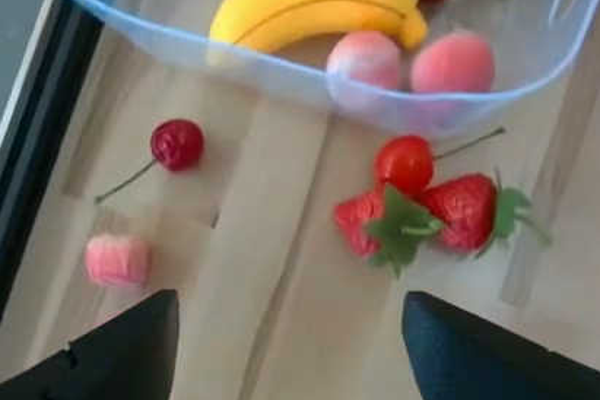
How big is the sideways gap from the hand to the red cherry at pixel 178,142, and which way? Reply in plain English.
4.3 centimetres left or so.
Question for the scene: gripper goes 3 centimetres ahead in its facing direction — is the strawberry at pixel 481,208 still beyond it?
Yes
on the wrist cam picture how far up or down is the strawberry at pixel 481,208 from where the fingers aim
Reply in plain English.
Just 0.1 centimetres up.
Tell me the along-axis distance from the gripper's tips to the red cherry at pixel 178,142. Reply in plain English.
Something like 12.1 centimetres.
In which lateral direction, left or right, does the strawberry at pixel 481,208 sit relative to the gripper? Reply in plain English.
Right, judging by the image.
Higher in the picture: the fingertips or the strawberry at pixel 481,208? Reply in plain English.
The strawberry at pixel 481,208 is higher in the picture.
